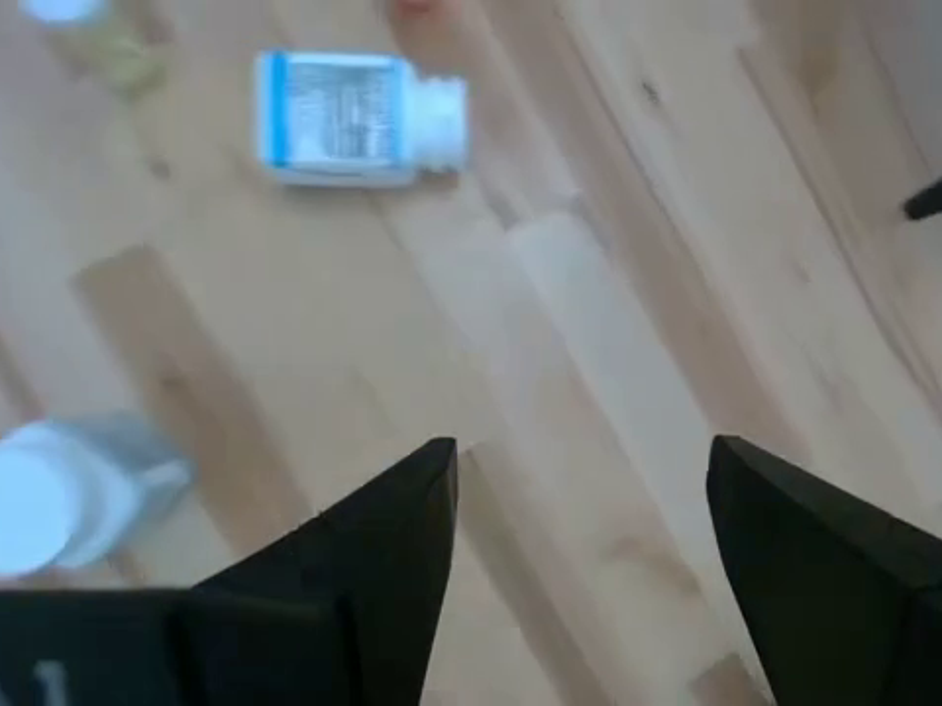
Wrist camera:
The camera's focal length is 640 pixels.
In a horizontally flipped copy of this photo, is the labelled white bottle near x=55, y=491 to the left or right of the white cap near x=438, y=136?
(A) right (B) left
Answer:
A
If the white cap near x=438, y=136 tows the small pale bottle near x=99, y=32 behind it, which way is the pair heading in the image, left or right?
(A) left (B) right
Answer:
B
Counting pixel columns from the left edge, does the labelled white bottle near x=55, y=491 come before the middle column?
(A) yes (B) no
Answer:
A
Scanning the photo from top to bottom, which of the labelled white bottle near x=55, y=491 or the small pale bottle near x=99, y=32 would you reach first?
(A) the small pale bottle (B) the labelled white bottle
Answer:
A
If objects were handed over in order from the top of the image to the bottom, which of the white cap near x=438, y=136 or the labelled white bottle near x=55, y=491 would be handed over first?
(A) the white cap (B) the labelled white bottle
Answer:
A
